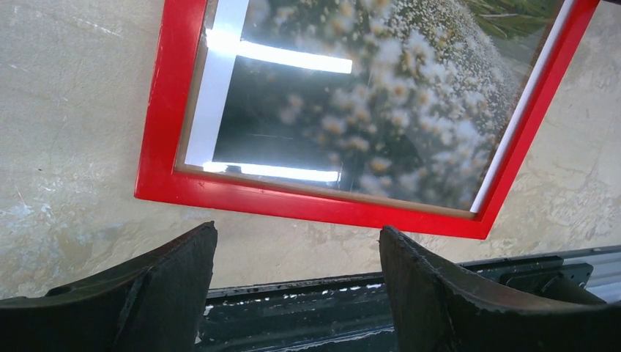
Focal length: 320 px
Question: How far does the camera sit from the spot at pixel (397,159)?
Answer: 271 mm

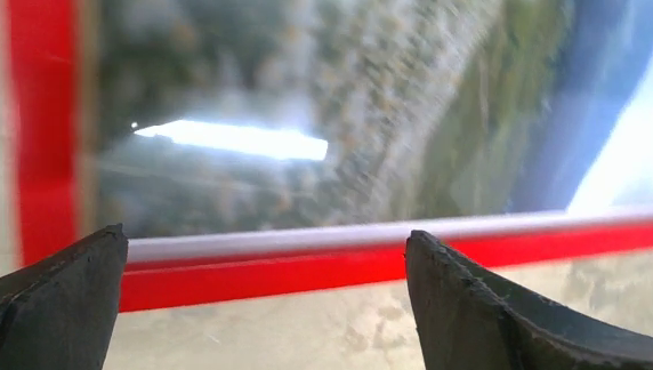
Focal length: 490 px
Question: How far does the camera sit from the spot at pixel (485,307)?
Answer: 93 mm

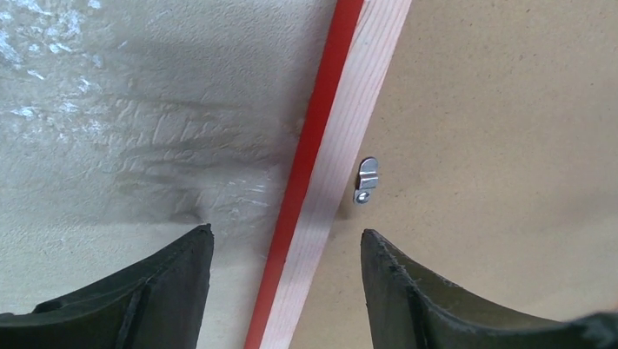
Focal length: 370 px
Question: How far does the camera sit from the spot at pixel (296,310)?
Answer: 174 mm

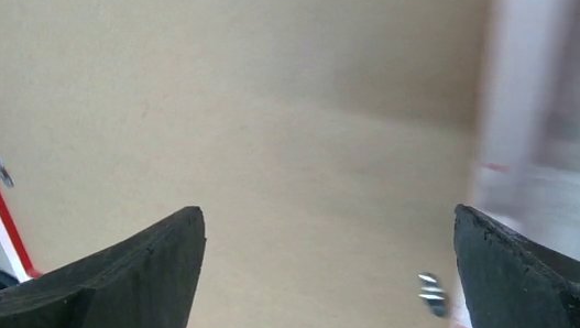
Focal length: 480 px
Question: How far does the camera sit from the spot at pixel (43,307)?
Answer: 74 mm

